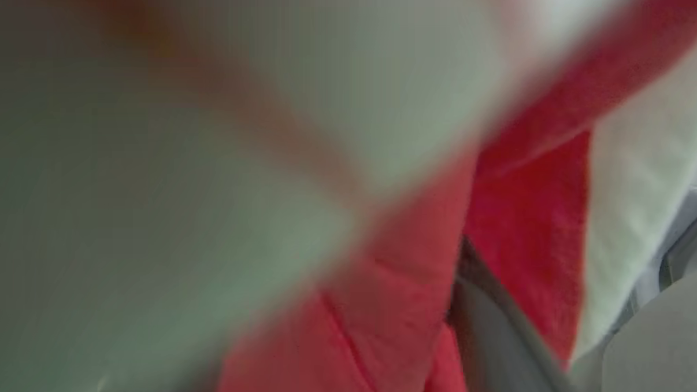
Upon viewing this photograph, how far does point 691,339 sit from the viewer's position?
1.089 ft

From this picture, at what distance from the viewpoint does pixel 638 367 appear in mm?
390

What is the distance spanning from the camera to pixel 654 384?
352mm

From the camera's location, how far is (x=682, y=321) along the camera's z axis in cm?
35.5

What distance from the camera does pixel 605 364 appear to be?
0.457 m

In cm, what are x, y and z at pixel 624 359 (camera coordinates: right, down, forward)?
(30.7, 18.2, 42.3)

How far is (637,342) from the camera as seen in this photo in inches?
16.18

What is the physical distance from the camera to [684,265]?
61.2 cm

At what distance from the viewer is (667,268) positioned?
2.055 ft

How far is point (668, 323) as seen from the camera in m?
0.374
